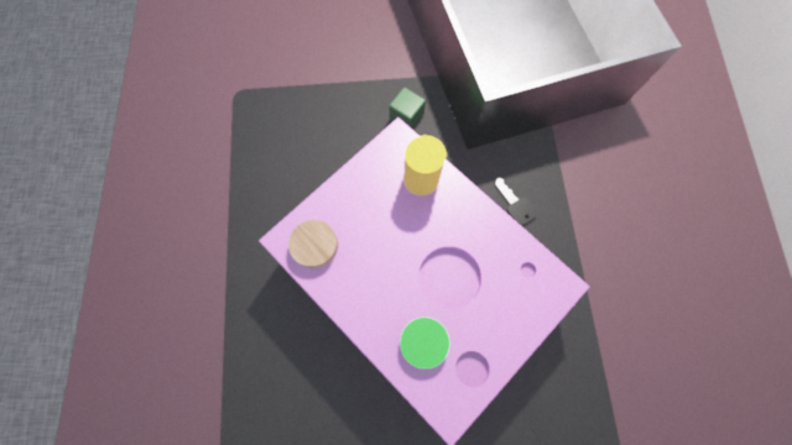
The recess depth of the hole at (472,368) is 0.006 m.
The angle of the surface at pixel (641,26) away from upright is 0 degrees.
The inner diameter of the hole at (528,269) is 0.011 m.
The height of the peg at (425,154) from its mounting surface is 0.040 m.
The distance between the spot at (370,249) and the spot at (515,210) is 0.143 m.
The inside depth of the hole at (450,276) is 0.007 m.
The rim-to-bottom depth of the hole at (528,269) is 0.004 m.
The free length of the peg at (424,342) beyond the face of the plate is 0.009 m.
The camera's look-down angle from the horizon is 74 degrees.
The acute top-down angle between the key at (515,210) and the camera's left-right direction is 58 degrees.
